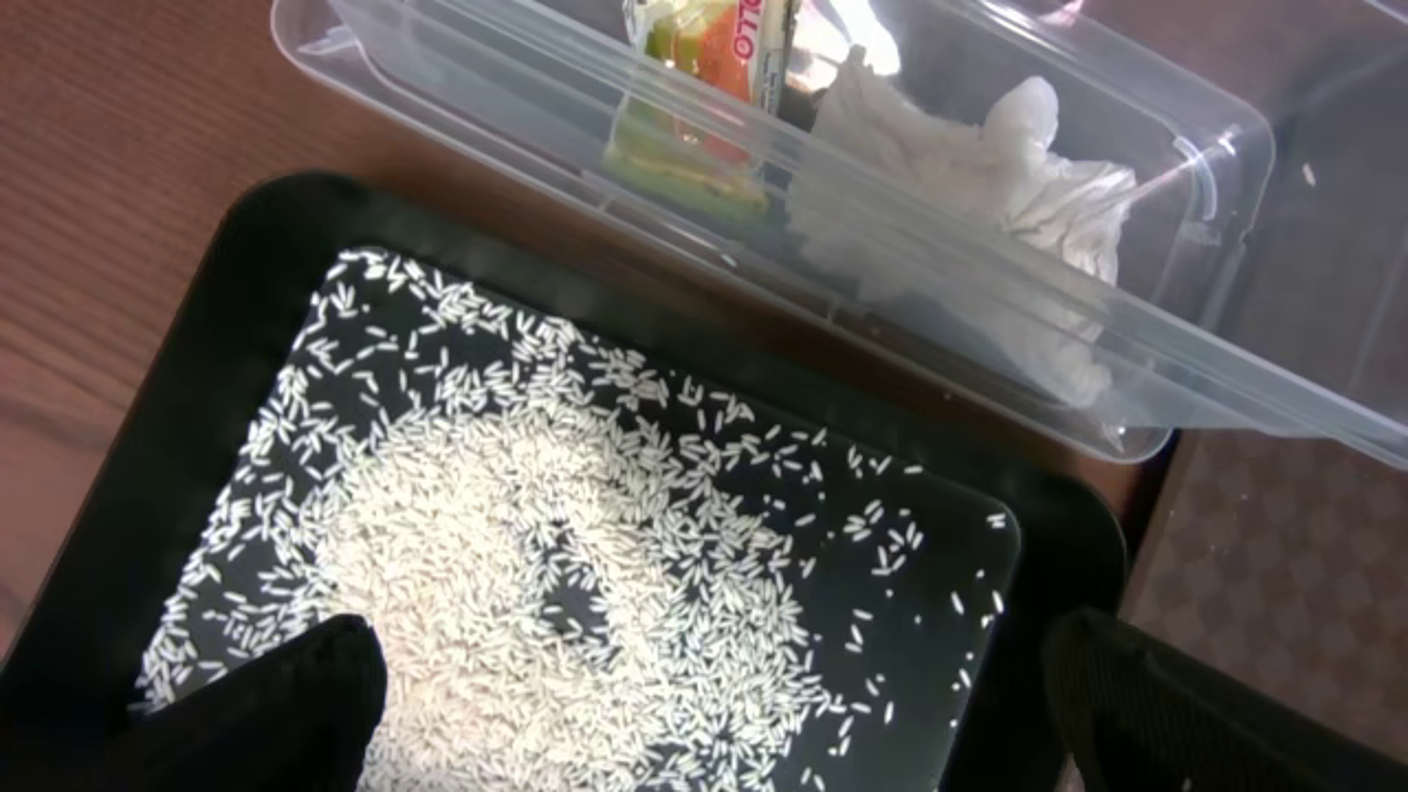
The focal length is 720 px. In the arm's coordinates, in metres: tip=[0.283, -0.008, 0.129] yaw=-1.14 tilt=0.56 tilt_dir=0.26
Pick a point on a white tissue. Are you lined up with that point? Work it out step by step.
White tissue: at (984, 172)
Spot straight below the gripper: (658, 543)
Offset right in the picture ~ 0.094 m
Offset up in the picture ~ 0.114 m
Picture right, in the arm's axes = (cos(yaw), sin(yaw)) = (cos(-1.14), sin(-1.14)) = (0.418, -0.909)
Picture up, in the arm's axes = (-sin(yaw), cos(yaw)) = (0.909, 0.418)
Move = offset right * picture right + offset up * picture up = 0.094 * (0.418, -0.909) + 0.114 * (0.909, 0.418) = (0.143, -0.038) m
New position = tip + move = (0.283, -0.008) + (0.143, -0.038) = (0.426, -0.046) m
Length of the move = sqrt(0.143**2 + (-0.038)**2) = 0.148 m
Lined up (within 0.02 m)? 0.148 >= 0.02, so no
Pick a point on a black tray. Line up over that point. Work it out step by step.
Black tray: at (311, 216)
Spot straight below the gripper: (658, 543)
Offset right in the picture ~ -0.105 m
Offset up in the picture ~ 0.097 m
Picture right, in the arm's axes = (cos(yaw), sin(yaw)) = (cos(-1.14), sin(-1.14)) = (0.418, -0.909)
Picture up, in the arm's axes = (-sin(yaw), cos(yaw)) = (0.909, 0.418)
Move = offset right * picture right + offset up * picture up = -0.105 * (0.418, -0.909) + 0.097 * (0.909, 0.418) = (0.044, 0.136) m
New position = tip + move = (0.283, -0.008) + (0.044, 0.136) = (0.327, 0.128) m
Length of the move = sqrt(0.044**2 + 0.136**2) = 0.143 m
Lined up before moving (within 0.02 m)? 0.143 >= 0.02, so no
